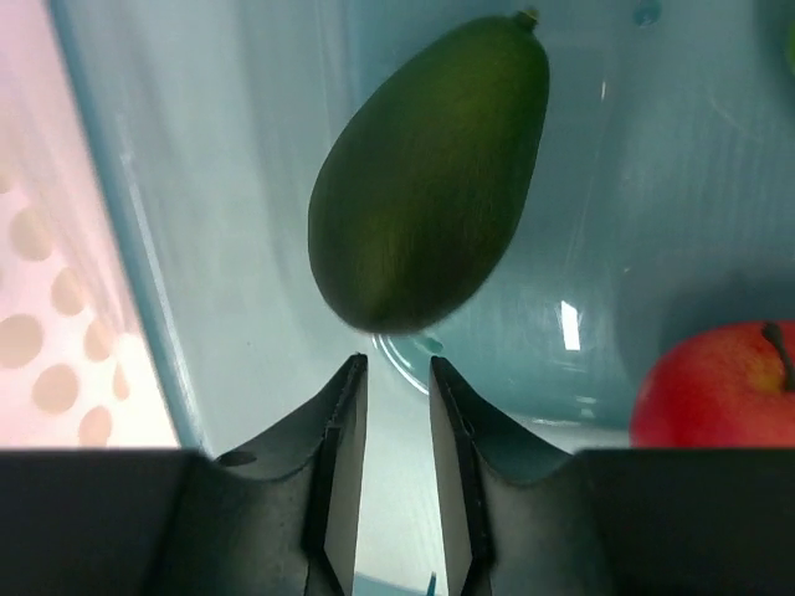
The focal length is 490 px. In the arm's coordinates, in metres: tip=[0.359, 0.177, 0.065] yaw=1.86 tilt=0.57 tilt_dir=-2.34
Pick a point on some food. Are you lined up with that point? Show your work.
Food: at (424, 183)
Spot straight below the gripper: (439, 300)
Error right in the image ≈ 0.009 m, ignoring height (the point only appears left of the landing spot because of the viewpoint)
Error up in the image ≈ 0.056 m
Image right, in the arm's axes = (cos(yaw), sin(yaw)) = (cos(1.86), sin(1.86)) = (-0.285, 0.958)
Image up, in the arm's axes = (-sin(yaw), cos(yaw)) = (-0.958, -0.285)
Move = error right × image right + error up × image up = 0.009 × (-0.285, 0.958) + 0.056 × (-0.958, -0.285) = (-0.056, -0.007) m
Target = tip + move = (0.359, 0.177) + (-0.056, -0.007) = (0.303, 0.170) m
Length of the move = √((-0.056)² + (-0.007)²) = 0.056 m
Lined up (within 0.02 m)? 0.056 ≥ 0.02, so no
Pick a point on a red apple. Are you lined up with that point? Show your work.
Red apple: at (722, 390)
Spot straight below the gripper: (439, 300)
Error right in the image ≈ 0.089 m
Error up in the image ≈ 0.003 m
Image right, in the arm's axes = (cos(yaw), sin(yaw)) = (cos(1.86), sin(1.86)) = (-0.285, 0.958)
Image up, in the arm's axes = (-sin(yaw), cos(yaw)) = (-0.958, -0.285)
Move = error right × image right + error up × image up = 0.089 × (-0.285, 0.958) + 0.003 × (-0.958, -0.285) = (-0.028, 0.084) m
Target = tip + move = (0.359, 0.177) + (-0.028, 0.084) = (0.331, 0.261) m
Length of the move = √((-0.028)² + 0.084²) = 0.089 m
Lined up (within 0.02 m)? 0.089 ≥ 0.02, so no
